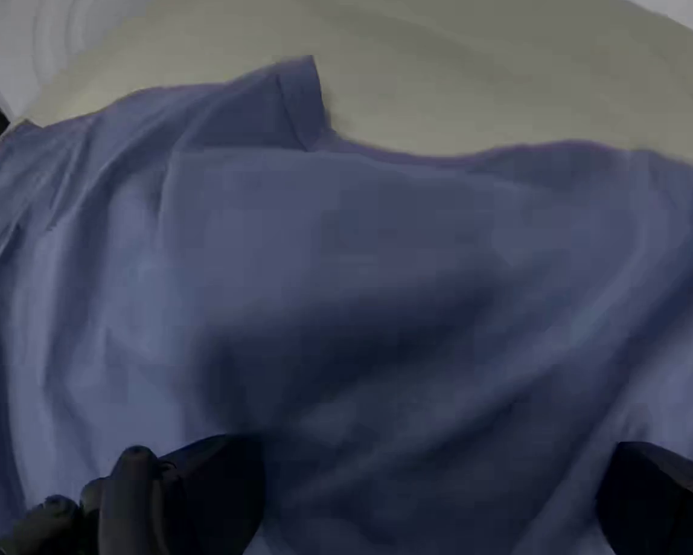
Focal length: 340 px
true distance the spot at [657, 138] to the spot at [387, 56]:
16.9 centimeters
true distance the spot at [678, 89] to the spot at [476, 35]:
18.5 centimeters
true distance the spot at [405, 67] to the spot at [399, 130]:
5.7 centimeters
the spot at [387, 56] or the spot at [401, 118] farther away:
the spot at [387, 56]
